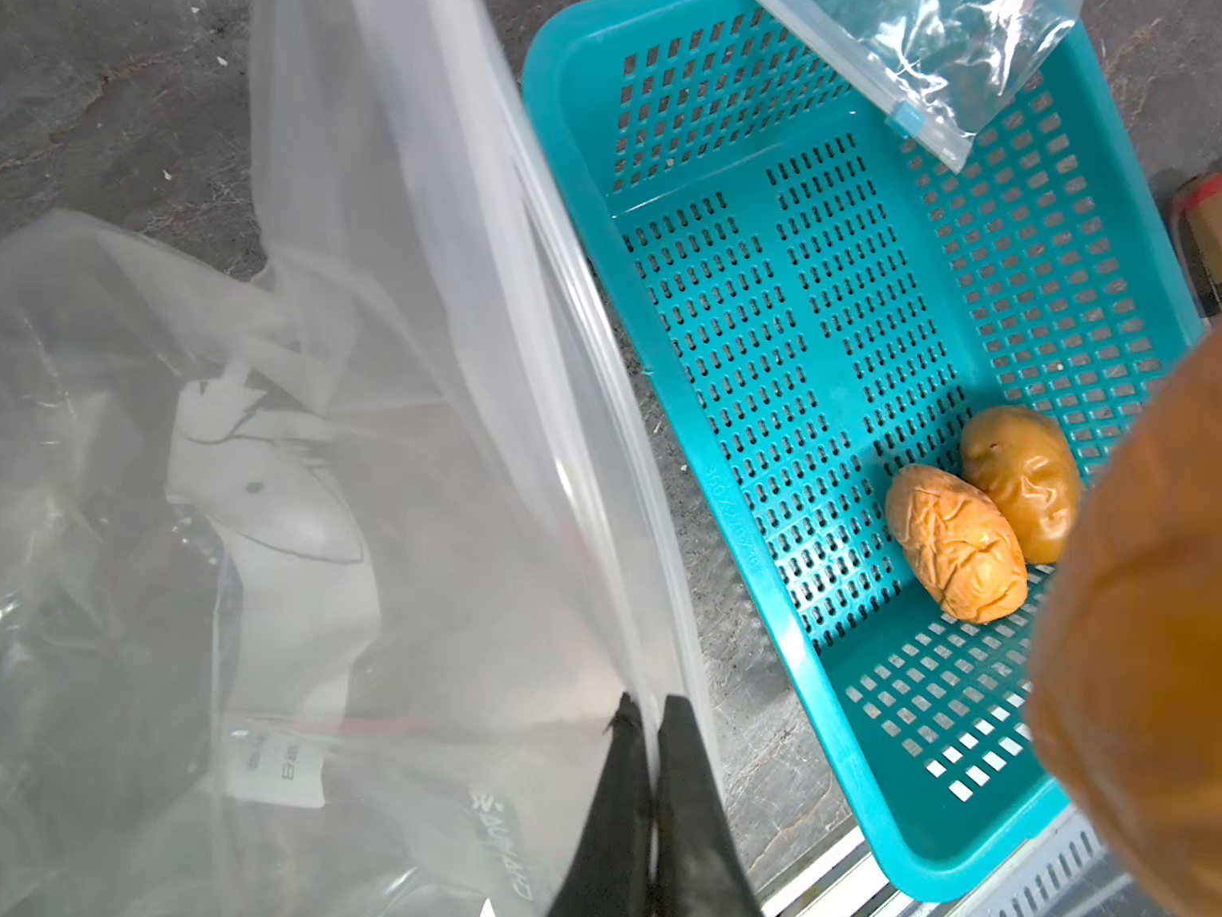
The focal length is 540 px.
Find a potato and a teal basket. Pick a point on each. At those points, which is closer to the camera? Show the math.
Potato: at (949, 528), depth: about 28.5 cm
Teal basket: at (848, 295), depth: about 33.2 cm
Comparison: 28.5 < 33.2
Answer: potato
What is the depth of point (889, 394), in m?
0.335
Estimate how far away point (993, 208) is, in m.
0.308
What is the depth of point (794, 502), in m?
0.315
